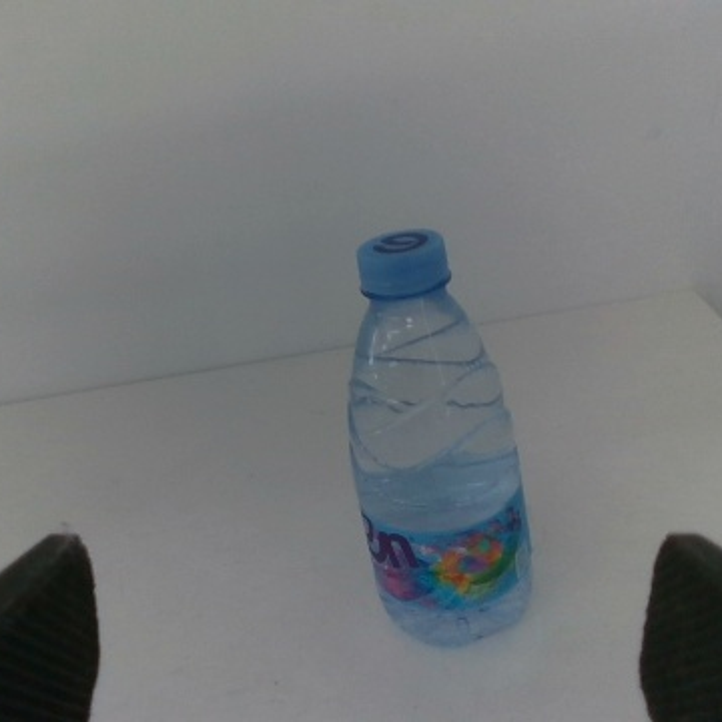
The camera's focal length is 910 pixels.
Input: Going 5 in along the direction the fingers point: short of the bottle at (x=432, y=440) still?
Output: Yes.
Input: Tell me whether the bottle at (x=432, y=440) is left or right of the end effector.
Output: Right.
